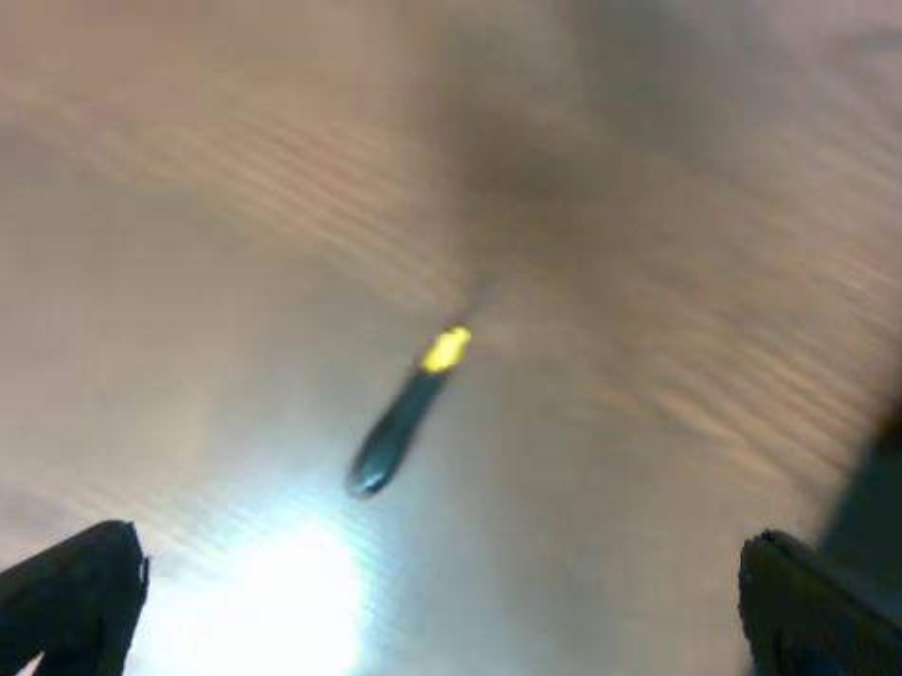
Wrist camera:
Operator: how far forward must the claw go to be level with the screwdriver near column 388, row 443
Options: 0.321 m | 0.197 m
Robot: 0.197 m
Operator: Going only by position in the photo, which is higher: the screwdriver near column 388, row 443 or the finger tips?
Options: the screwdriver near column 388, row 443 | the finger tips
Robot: the screwdriver near column 388, row 443
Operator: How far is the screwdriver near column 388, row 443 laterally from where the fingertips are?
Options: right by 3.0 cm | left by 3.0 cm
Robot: left by 3.0 cm
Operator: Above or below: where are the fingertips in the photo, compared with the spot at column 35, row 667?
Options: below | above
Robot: above
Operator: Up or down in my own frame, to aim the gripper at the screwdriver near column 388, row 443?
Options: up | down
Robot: down
